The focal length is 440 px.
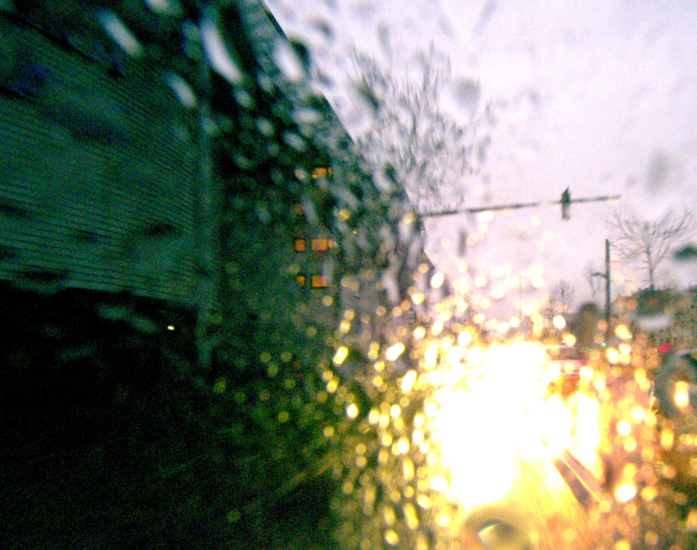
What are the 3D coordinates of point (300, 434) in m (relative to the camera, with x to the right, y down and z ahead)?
(-0.79, 2.75, 7.75)

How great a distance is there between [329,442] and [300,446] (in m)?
0.65

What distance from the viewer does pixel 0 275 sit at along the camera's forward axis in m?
17.5

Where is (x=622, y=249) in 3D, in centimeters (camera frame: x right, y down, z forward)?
(1449, -162, 2146)

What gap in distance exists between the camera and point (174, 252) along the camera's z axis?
23.2 meters

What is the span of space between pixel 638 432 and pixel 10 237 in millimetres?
19359

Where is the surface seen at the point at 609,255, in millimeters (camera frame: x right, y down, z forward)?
(16831, -1570, 26356)

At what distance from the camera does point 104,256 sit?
19954 mm

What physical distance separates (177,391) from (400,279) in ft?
115

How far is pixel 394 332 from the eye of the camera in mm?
56194

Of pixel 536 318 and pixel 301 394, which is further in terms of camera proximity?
pixel 536 318

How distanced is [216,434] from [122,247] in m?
14.3

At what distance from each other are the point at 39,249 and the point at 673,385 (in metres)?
19.6

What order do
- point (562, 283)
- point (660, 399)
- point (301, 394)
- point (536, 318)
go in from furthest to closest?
point (536, 318) → point (562, 283) → point (301, 394) → point (660, 399)

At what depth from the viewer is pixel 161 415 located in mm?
11732

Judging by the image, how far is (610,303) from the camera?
1016 inches

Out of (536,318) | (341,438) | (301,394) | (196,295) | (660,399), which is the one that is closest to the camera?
(660,399)

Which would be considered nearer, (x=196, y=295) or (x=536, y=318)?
(x=196, y=295)

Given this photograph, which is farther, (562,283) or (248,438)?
(562,283)

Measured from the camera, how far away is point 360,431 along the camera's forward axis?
8185 millimetres

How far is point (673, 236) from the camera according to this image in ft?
62.3

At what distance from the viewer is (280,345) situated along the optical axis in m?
37.5

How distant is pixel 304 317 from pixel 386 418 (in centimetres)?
2773
